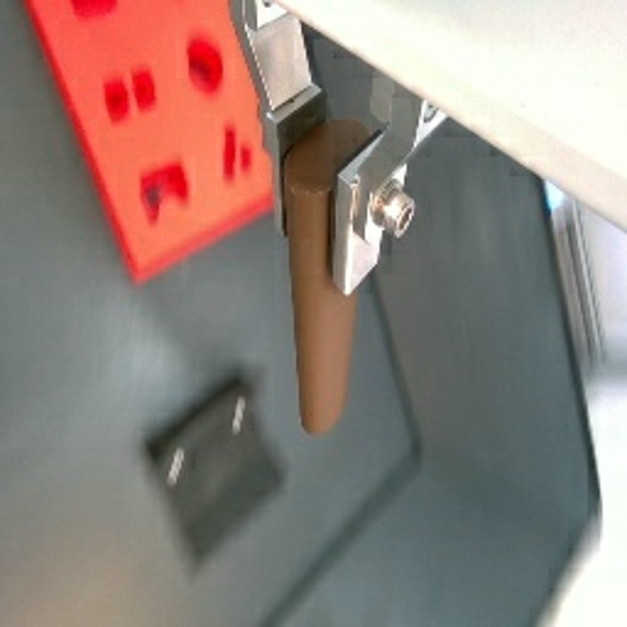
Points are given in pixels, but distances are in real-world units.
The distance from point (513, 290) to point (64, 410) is 50.9 cm.
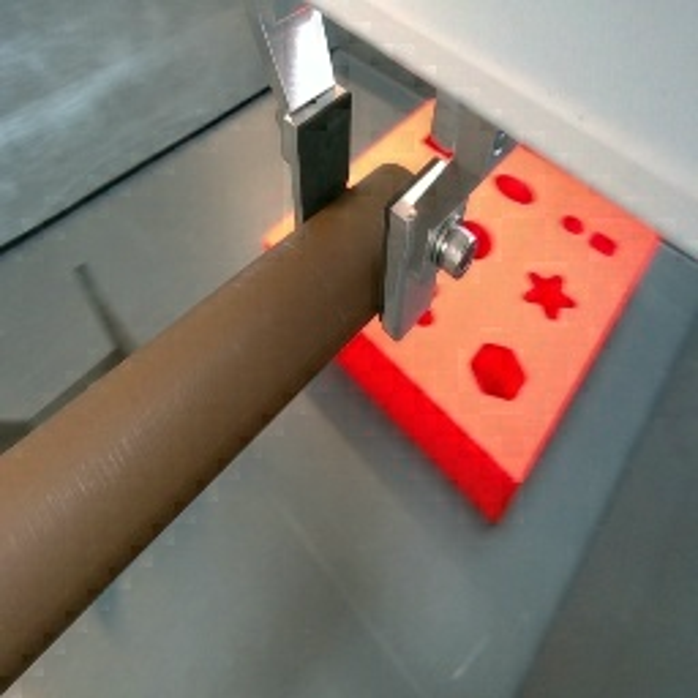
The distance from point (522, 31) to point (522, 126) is 1.0 cm.
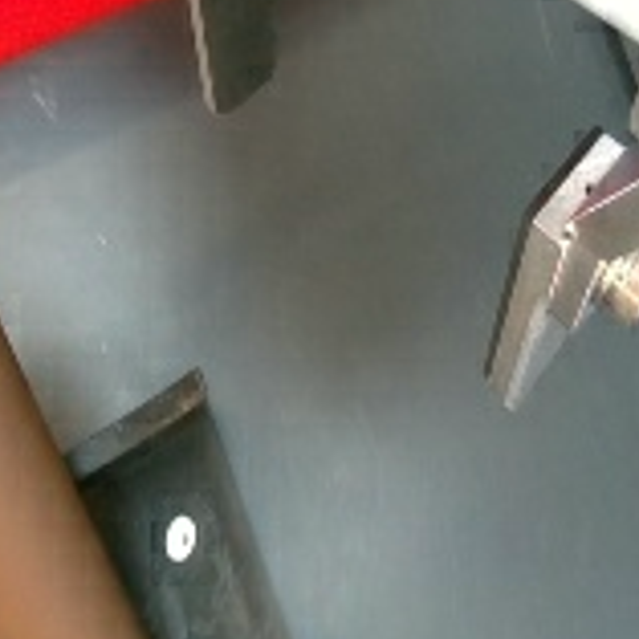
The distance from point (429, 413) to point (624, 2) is 18.6 cm.
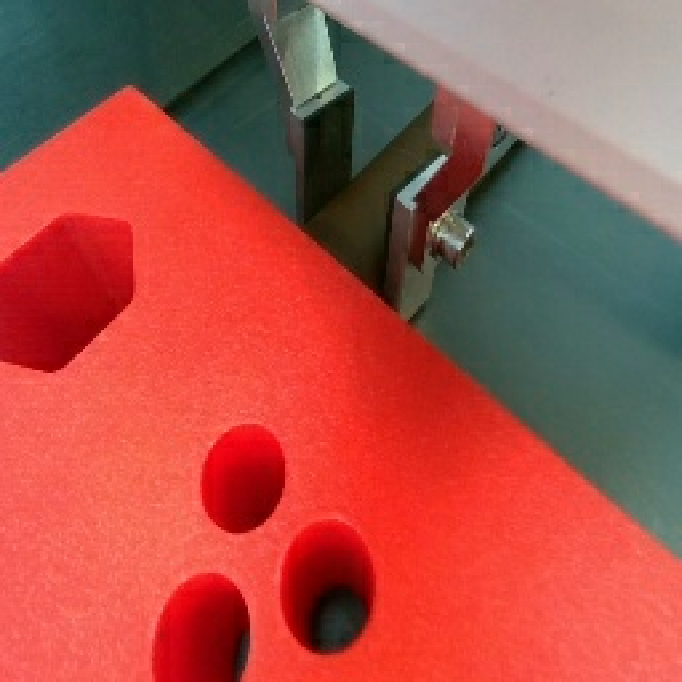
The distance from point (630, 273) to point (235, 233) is 14.1 cm.
